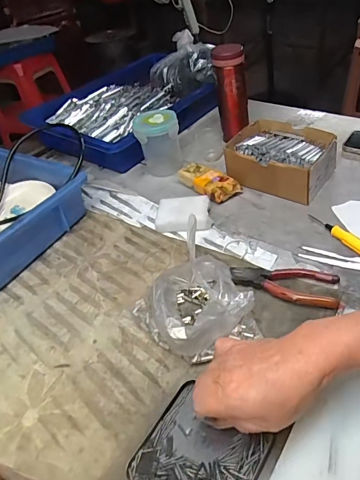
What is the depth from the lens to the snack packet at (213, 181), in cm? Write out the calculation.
Opposite edges: (181, 168), (235, 196)
Real span across the line of sight ≈ 10.4 cm
Span in pixels = √((235 - 181)² + (196 - 168)²) = 61 px
Focal length ≈ 380 px
Depth = focal length × real span / span in pixels = 380 × 10.4 / 61 = 64.8 cm
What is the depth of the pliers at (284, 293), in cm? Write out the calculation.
Opposite edges: (232, 281), (338, 299)
Real span across the line of sight ≈ 13.5 cm
Span in pixels = √((338 - 232)² + (299 - 281)²) = 108 px
Depth = focal length × real span / span in pixels = 380 × 13.5 / 108 = 47.5 cm
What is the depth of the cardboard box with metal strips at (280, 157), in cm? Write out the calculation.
Opposite edges: (224, 159), (336, 159)
Real span across the line of sight ≈ 19.6 cm
Span in pixels = 336 - 224 = 112 px
Depth = focal length × real span / span in pixels = 380 × 19.6 / 112 = 66.5 cm
